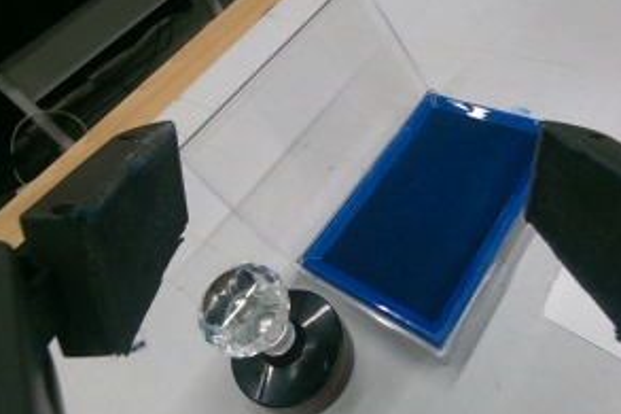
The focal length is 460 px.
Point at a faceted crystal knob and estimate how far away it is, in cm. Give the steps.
Pixel: (244, 311)
Endpoints: (197, 315), (288, 306)
Size in the image = sqrt((288 - 197)^2 + (315 - 306)^2) = 91 px
Physical size: about 3.3 cm
Depth = focal length * physical size / size in the image = 460 * 3.3 / 91 = 16.7 cm
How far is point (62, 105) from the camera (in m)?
1.670
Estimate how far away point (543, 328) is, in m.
0.196
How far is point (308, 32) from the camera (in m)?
0.234
